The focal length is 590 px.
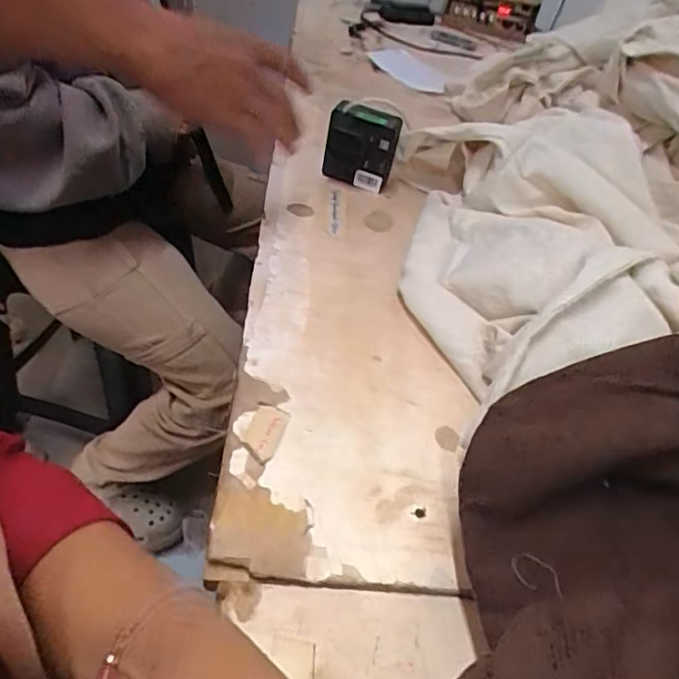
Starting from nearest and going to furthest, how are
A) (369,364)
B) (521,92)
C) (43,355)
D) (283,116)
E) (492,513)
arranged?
(492,513) → (369,364) → (283,116) → (521,92) → (43,355)

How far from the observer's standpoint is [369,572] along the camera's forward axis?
33.5 centimetres

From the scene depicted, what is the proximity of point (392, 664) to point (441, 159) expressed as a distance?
0.494 m

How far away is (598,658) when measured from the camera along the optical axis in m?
0.235

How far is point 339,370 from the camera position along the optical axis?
44.7 centimetres

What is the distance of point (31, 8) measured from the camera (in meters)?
0.464

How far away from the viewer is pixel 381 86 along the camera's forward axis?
89.2 cm

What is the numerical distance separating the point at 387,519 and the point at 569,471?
0.112 meters

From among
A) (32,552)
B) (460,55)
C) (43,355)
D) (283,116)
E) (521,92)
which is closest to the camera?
(32,552)

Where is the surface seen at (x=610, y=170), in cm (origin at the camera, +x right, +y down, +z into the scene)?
(25.7, -16.0, 55.5)

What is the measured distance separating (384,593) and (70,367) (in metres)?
1.236

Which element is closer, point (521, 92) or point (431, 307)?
point (431, 307)

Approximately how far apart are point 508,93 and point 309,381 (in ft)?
1.883

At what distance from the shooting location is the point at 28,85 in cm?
63.7

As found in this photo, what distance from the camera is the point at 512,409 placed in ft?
1.115

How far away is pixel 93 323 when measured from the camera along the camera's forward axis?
33.47 inches

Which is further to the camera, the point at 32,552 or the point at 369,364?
the point at 369,364

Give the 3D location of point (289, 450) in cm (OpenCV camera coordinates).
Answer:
(-3.3, 7.4, 38.6)

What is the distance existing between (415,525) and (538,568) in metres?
0.078

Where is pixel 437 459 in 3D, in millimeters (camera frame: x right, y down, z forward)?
(67, 82, 402)

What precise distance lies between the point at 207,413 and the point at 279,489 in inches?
21.06

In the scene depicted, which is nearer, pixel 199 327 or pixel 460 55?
pixel 199 327

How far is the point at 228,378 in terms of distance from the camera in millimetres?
857
